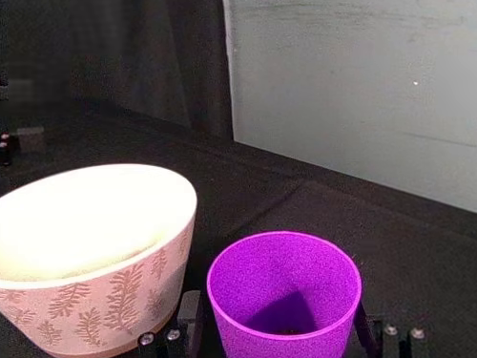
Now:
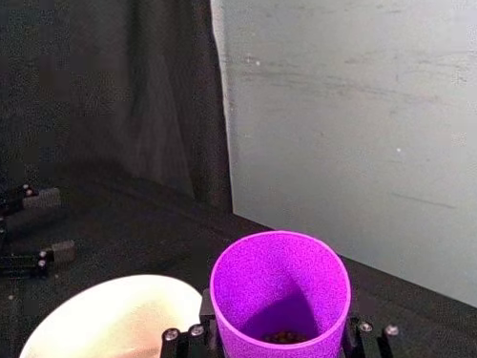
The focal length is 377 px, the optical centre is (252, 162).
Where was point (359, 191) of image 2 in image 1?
[370, 133]
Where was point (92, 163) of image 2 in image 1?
[84, 101]
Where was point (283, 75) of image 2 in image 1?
[291, 7]
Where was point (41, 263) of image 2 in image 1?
[2, 144]
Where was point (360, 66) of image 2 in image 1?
out of view
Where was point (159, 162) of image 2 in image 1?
[157, 106]
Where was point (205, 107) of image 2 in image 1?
[206, 45]
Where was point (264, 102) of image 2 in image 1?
[270, 39]
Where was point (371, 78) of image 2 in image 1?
[388, 2]
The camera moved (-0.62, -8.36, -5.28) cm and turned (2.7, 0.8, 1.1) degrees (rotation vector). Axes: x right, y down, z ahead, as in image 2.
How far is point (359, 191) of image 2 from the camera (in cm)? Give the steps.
In image 1: (370, 133)
Lens distortion: small
With the camera's turn undone = (370, 133) rotated by (-2.7, -0.8, -1.1) degrees = (364, 149)
Shift in y = 149 - 191 = -42 px
Pixels from centre = 149 - 162 = -13 px
Depth = (focal length * move down - pixels from centre * move ahead) / shift = (377 * (-8.36) - (-13) * (-5.28)) / (-42) = (-3151.72 - 68.64) / (-42) = -3220.36 / (-42) = 76.7 cm
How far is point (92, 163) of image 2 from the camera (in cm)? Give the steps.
In image 1: (84, 101)
Lens distortion: small
With the camera's turn undone = (84, 101) rotated by (-2.7, -0.8, -1.1) degrees = (78, 122)
Shift in y = 122 - 163 = -41 px
Pixels from centre = 122 - 162 = -40 px
Depth = (focal length * move down - pixels from centre * move ahead) / shift = (377 * (-8.36) - (-40) * (-5.28)) / (-41) = (-3151.72 - 211.2) / (-41) = -3362.92 / (-41) = 82.0 cm
